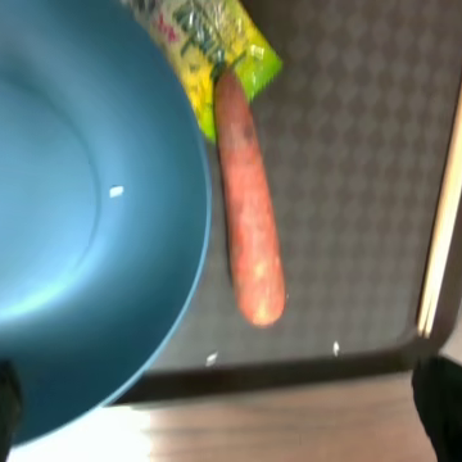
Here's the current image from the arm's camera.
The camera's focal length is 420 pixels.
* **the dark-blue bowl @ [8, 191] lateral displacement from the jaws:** Left by 0.10 m.
